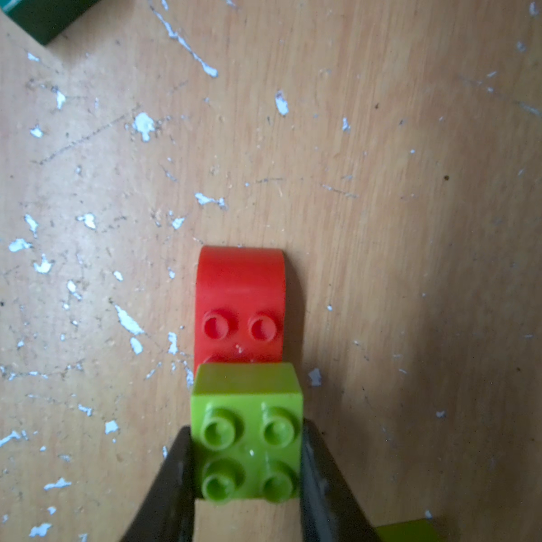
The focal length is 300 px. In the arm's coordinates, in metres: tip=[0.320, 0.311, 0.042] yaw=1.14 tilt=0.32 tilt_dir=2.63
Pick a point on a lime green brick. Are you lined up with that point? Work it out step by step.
Lime green brick: pixel (247, 446)
Where the gripper would land: (238, 441)
Gap right in the picture ~ 0.002 m
Gap up in the picture ~ 0.006 m
Picture right, in the arm's axes = (cos(yaw), sin(yaw)) = (cos(1.14), sin(1.14)) = (0.418, 0.909)
Picture up, in the arm's axes = (-sin(yaw), cos(yaw)) = (-0.909, 0.418)
Move = gap right * picture right + gap up * picture up = 0.002 * (0.418, 0.909) + 0.006 * (-0.909, 0.418) = (-0.005, 0.004) m
Goal = tip + move = (0.320, 0.311) + (-0.005, 0.004) = (0.315, 0.315) m
Distance to move = sqrt((-0.005)**2 + 0.004**2) = 0.006 m
Lined up (within 0.02 m)? 0.006 < 0.02, so yes
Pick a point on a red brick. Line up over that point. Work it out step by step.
Red brick: pixel (239, 300)
Where the gripper would land: (238, 441)
Gap right in the picture ~ 0.000 m
Gap up in the picture ~ 0.038 m
Picture right, in the arm's axes = (cos(yaw), sin(yaw)) = (cos(1.14), sin(1.14)) = (0.418, 0.909)
Picture up, in the arm's axes = (-sin(yaw), cos(yaw)) = (-0.909, 0.418)
Move = gap right * picture right + gap up * picture up = 0.000 * (0.418, 0.909) + 0.038 * (-0.909, 0.418) = (-0.035, 0.016) m
Goal = tip + move = (0.320, 0.311) + (-0.035, 0.016) = (0.285, 0.327) m
Distance to move = sqrt((-0.035)**2 + 0.016**2) = 0.038 m
Lined up before moving (within 0.02 m)? 0.038 >= 0.02, so no
